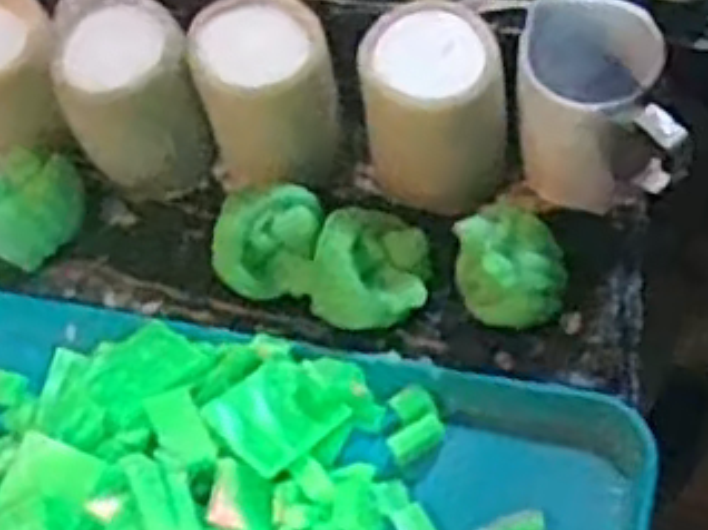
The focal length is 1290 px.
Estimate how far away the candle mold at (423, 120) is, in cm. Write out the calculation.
Edges: (420, 1), (450, 216)
True size ~ 13.4 cm
Size in the image = sqrt((450 - 420)**2 + (216 - 1)**2) = 217 px
Distance = focal length * true size / size in the image = 1290 * 13.4 / 217 = 79.7 cm
